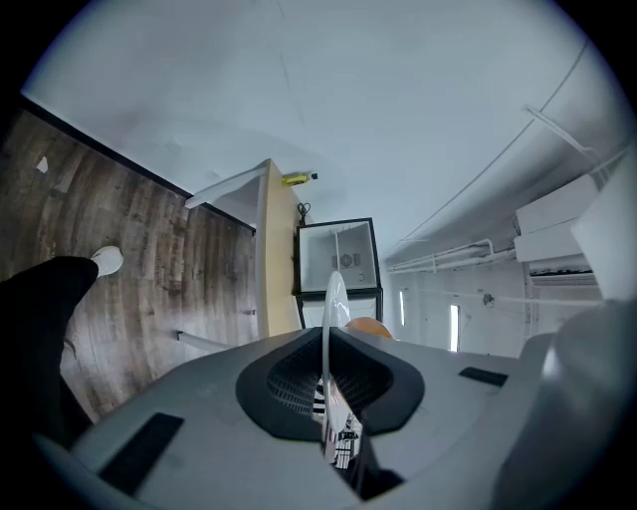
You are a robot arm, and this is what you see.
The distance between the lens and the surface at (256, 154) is 60.3 cm.
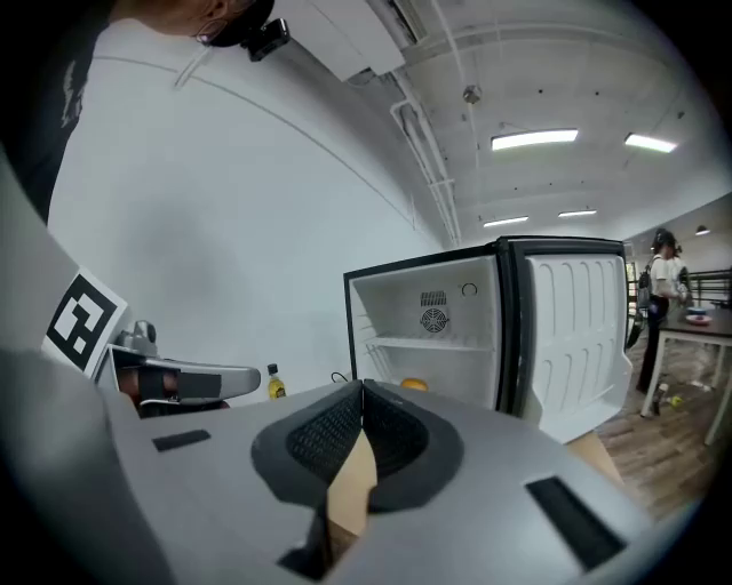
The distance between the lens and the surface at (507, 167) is 219.8 cm.
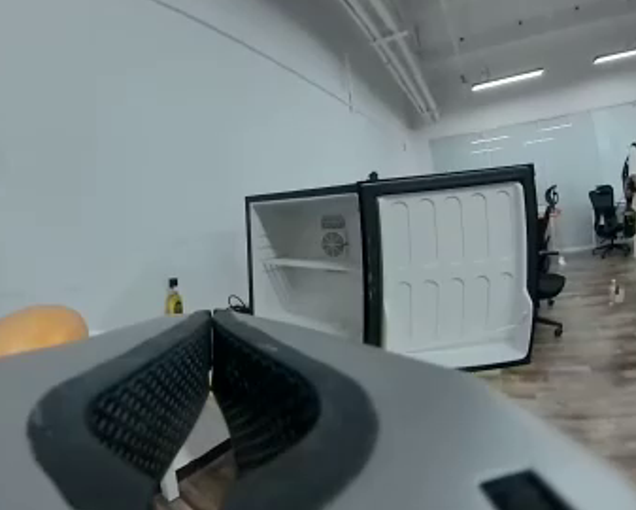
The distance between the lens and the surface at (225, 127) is 110.1 cm.
